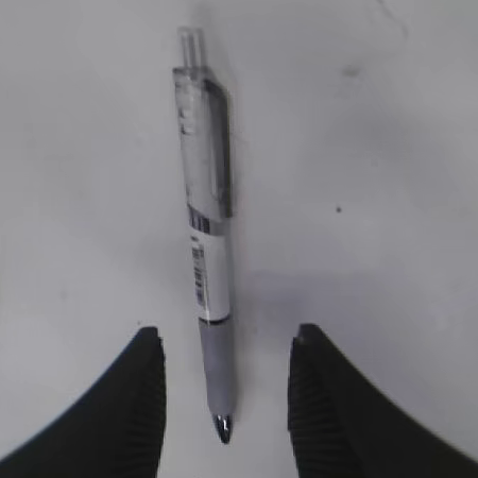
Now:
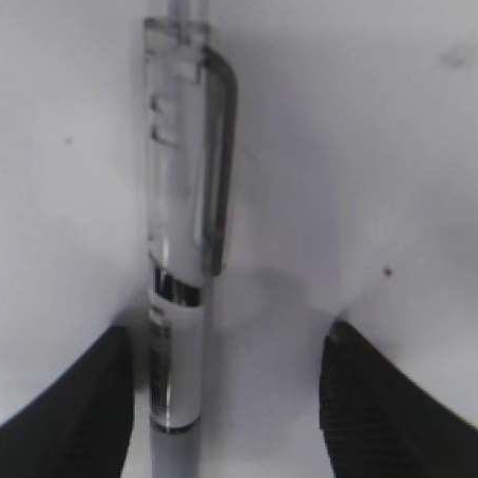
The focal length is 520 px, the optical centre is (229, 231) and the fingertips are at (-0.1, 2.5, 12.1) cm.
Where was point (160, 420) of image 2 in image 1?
[203, 315]
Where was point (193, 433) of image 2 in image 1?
[226, 328]
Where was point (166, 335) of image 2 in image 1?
[201, 255]
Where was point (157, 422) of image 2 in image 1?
[202, 317]
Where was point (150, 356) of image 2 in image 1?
[194, 273]
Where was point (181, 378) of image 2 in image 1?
[212, 285]
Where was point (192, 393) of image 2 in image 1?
[221, 297]
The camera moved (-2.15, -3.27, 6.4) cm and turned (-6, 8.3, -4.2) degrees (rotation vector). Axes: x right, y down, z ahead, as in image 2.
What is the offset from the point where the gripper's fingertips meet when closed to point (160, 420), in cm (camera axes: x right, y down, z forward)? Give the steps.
Same point in image 1: (203, 315)
Lens distortion: small
Corrected for the turn = (203, 315) rotated by (6, -8.3, 4.2) degrees = (123, 256)
Disparity in y = 256 − 420 = -164 px
Pixels from centre = 256 − 231 = 25 px
Depth = (focal length × move down − pixels from centre × move ahead) / disparity = (520 × (-3.27) − 25 × 6.4) / (-164) = (-1700.4 − 160) / (-164) = -1860.4 / (-164) = 11.3 cm
Right of the camera = (x − centre x) × depth / focal length = (160 − 229) × 11.3 / 520 = -1.5 cm
Down from the camera = (y − centre y) × depth / focal length = (420 − 231) × 11.3 / 520 = 4.1 cm
Offset = (right, down, depth) − fingertips = (-1.5, 4.1, 11.3) − (-0.1, 2.5, 12.1) = (-1.4, 1.6, -0.8) cm
If I closed now, would that point be between the fingertips? maybe
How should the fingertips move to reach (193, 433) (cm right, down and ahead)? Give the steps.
Same point in image 1: (226, 328)
Lens distortion: small
Corrected for the turn = (226, 328) rotated by (6, -8.3, 4.2) degrees = (146, 270)
Disparity in y = 270 − 433 = -163 px
Pixels from centre = 270 − 231 = 39 px
Depth = (focal length × move down − pixels from centre × move ahead) / disparity = (520 × (-3.27) − 39 × 6.4) / (-163) = (-1700.4 − 249.6) / (-163) = -1950 / (-163) = 12.0 cm
Right of the camera = (x − centre x) × depth / focal length = (193 − 229) × 12.0 / 520 = -0.8 cm
Down from the camera = (y − centre y) × depth / focal length = (433 − 231) × 12.0 / 520 = 4.7 cm
Offset = (right, down, depth) − fingertips = (-0.8, 4.7, 12.0) − (-0.1, 2.5, 12.1) = (-0.7, 2.2, -0.1) cm
If I closed now, would that point be between the fingertips? no
